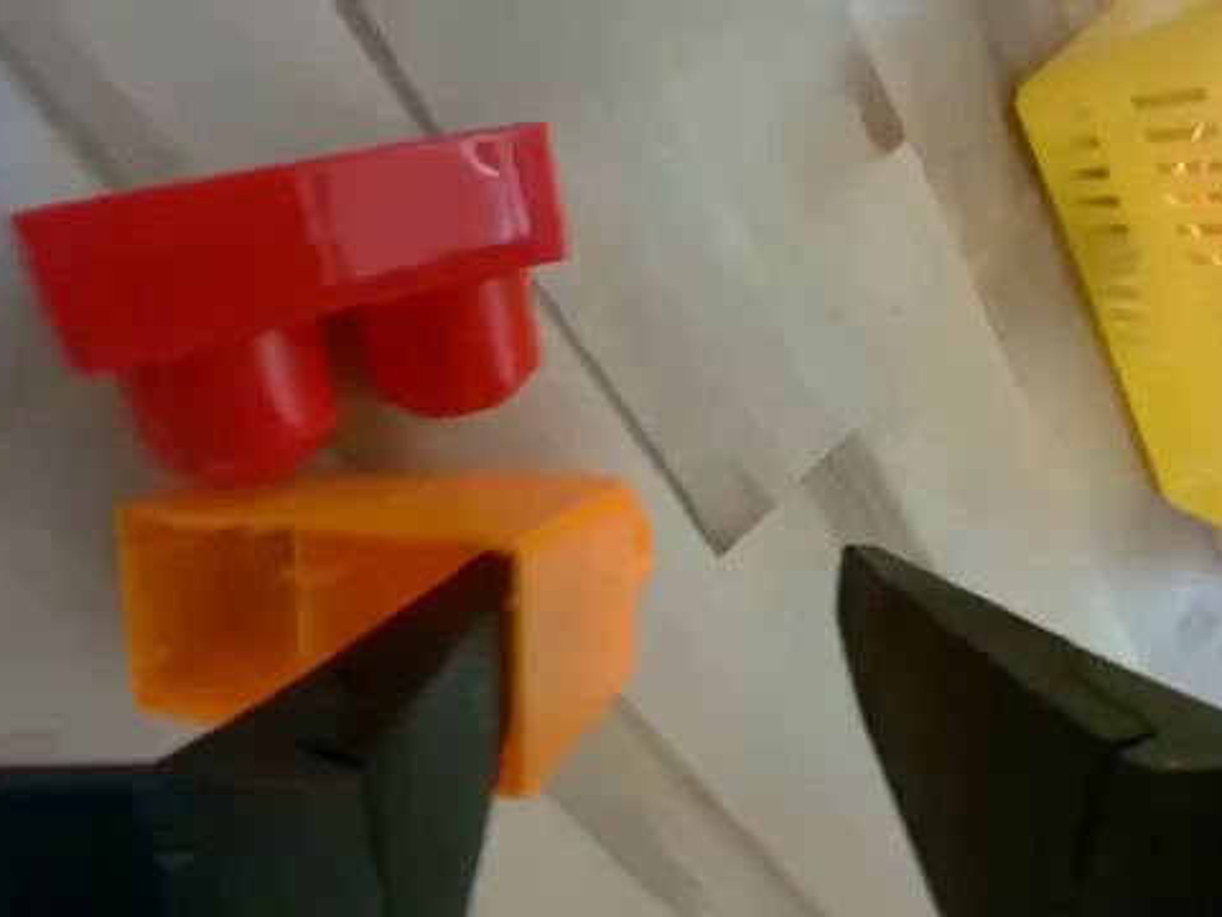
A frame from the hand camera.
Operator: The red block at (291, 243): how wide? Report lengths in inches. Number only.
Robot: 1.4
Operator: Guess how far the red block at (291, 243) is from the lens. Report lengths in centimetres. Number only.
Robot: 10.0
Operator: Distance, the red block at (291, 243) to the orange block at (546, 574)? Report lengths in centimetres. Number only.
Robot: 5.0
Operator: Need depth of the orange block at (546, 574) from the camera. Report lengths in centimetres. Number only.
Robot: 10.1
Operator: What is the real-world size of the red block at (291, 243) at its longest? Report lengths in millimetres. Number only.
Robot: 56
